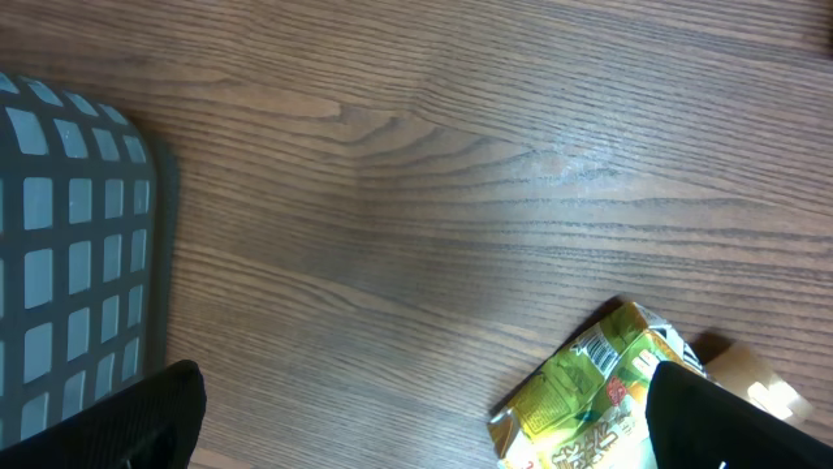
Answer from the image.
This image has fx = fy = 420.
tool tip to the green packet at [570, 424], distance please 203 mm.
